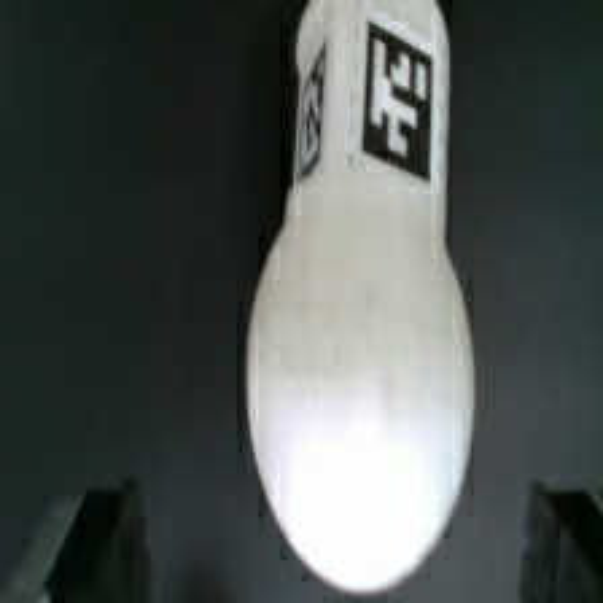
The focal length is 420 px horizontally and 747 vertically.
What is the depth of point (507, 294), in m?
0.15
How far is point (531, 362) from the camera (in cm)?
15.5
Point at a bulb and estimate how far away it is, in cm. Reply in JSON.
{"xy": [362, 356], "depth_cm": 8.9}
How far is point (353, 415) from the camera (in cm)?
8.8
